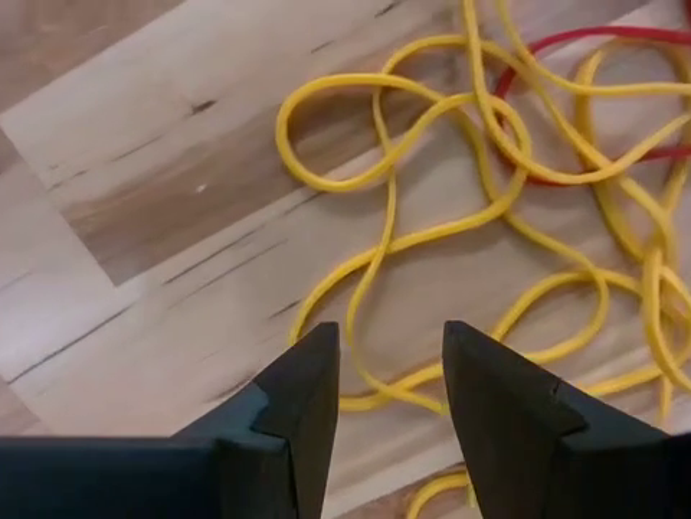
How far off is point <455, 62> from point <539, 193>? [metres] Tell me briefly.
0.035 m
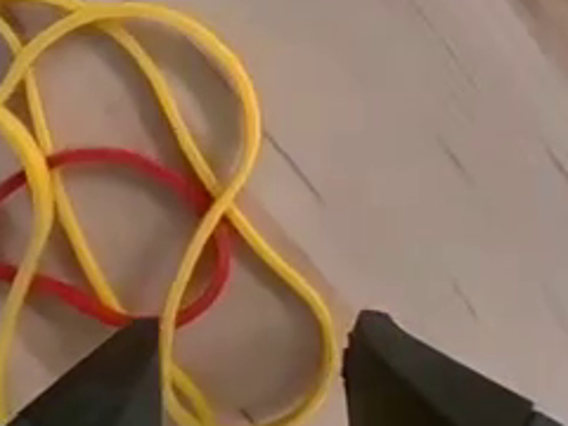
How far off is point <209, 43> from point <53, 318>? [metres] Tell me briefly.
0.049 m
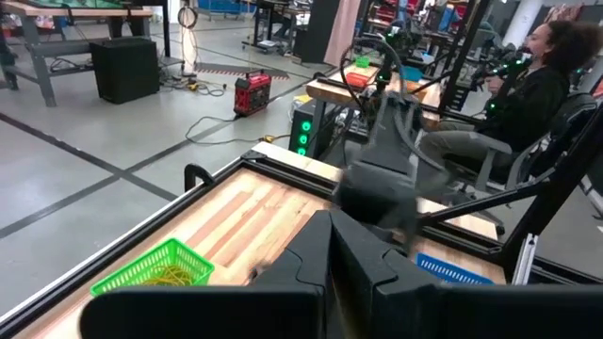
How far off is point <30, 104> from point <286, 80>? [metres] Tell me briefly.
3.211 m
